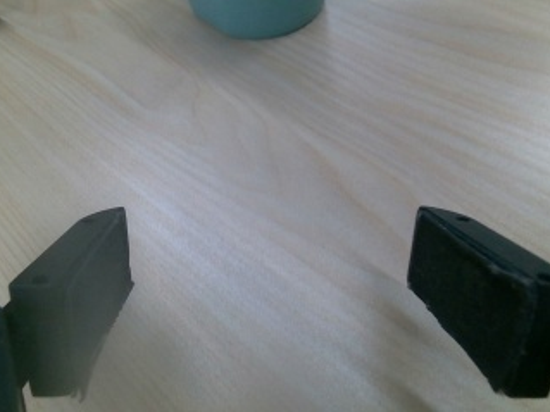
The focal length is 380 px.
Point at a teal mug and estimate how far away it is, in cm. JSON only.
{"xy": [245, 18], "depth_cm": 17.3}
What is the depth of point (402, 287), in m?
0.118
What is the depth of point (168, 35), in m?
0.191
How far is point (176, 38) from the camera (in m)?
0.189
